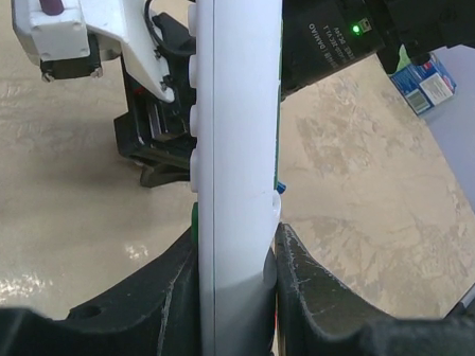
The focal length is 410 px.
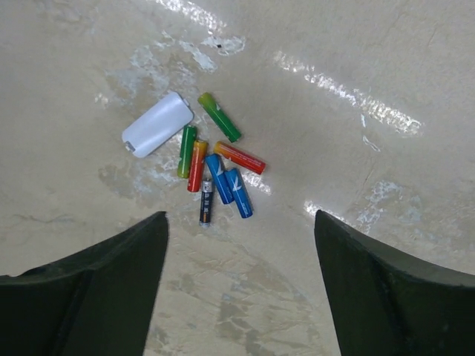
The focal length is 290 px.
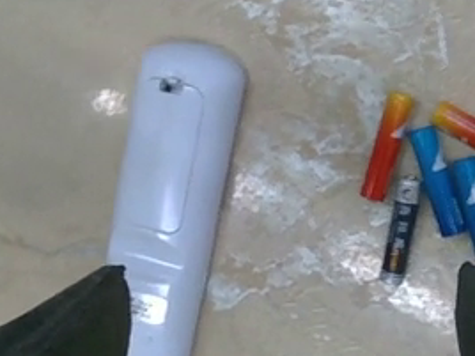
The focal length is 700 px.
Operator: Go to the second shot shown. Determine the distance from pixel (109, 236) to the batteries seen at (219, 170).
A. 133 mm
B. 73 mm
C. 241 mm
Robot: A
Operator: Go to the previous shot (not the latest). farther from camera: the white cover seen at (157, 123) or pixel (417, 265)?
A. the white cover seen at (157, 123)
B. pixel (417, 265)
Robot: A
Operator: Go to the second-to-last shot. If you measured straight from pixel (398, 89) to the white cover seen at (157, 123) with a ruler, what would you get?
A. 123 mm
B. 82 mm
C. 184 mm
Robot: C
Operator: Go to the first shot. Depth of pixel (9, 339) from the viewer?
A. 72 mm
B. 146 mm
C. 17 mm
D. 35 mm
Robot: D
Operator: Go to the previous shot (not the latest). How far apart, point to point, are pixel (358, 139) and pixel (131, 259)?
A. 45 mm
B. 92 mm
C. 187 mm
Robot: C
